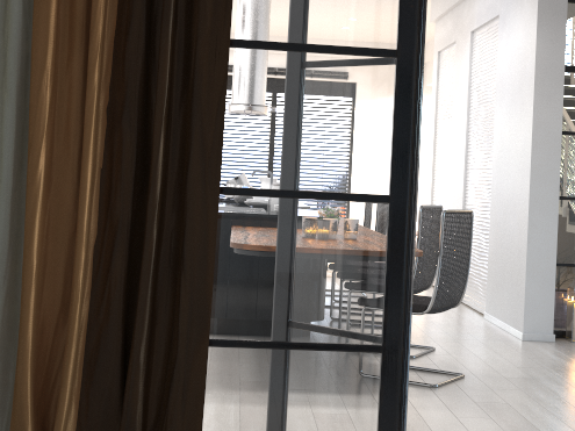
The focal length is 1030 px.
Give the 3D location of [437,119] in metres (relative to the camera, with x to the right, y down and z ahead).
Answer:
(1.74, -1.12, 11.82)

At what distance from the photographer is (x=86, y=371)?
3.26 metres

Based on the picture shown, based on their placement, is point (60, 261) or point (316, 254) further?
point (316, 254)

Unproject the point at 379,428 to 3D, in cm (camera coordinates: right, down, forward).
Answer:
(32, 74, 363)

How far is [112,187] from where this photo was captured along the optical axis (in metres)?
3.25

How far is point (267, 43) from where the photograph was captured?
3.56 metres

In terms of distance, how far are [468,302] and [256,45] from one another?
675cm

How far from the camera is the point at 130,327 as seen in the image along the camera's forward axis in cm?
329

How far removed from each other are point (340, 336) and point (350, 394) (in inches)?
8.0

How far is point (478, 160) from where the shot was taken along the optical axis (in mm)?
9717

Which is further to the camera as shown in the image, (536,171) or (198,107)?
(536,171)

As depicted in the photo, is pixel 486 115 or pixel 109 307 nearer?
pixel 109 307

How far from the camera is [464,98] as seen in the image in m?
10.3

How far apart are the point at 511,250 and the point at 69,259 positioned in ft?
18.5

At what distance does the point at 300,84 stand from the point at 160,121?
61 centimetres

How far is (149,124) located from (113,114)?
4.6 inches

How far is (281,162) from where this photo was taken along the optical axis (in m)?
3.59

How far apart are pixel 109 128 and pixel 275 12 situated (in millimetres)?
743

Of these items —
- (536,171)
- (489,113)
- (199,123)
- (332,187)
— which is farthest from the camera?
(489,113)

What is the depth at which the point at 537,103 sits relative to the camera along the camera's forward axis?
784 centimetres

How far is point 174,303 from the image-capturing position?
3218 millimetres

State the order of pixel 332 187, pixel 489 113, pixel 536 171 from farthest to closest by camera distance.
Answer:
pixel 489 113 → pixel 536 171 → pixel 332 187

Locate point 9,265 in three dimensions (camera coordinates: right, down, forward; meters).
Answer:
(-0.86, 0.15, 3.27)
